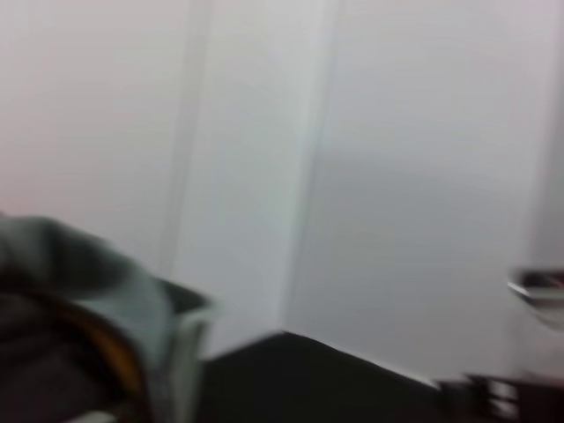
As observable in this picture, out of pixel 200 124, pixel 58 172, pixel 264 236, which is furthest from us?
pixel 264 236

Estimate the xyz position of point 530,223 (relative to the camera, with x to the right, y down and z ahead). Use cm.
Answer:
(41.0, 1.5, 87.6)

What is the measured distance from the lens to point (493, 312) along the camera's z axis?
2.896ft

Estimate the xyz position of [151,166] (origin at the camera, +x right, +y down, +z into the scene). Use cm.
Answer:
(-13.9, -5.3, 59.8)

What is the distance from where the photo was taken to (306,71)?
85.8cm

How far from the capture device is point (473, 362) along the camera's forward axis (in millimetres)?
888

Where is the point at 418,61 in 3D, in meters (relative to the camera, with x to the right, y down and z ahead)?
(0.251, -0.270, 0.955)

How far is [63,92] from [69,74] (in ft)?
0.058

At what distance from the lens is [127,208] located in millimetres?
578

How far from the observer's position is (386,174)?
0.953 meters

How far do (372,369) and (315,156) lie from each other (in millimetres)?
377

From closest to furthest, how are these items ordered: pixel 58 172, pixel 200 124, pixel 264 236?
1. pixel 58 172
2. pixel 200 124
3. pixel 264 236

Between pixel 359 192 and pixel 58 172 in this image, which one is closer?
pixel 58 172

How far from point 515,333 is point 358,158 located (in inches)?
15.34

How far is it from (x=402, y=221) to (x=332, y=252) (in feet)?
0.443

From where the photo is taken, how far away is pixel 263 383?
0.745 m

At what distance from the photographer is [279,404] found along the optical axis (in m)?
0.693

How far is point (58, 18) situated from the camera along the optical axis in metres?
0.482

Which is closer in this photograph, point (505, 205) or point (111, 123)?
point (111, 123)

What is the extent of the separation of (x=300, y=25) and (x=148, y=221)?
406mm

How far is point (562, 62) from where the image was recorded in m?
0.884

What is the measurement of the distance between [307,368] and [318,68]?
48.7 cm

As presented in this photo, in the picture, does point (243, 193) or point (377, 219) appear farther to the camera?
point (377, 219)
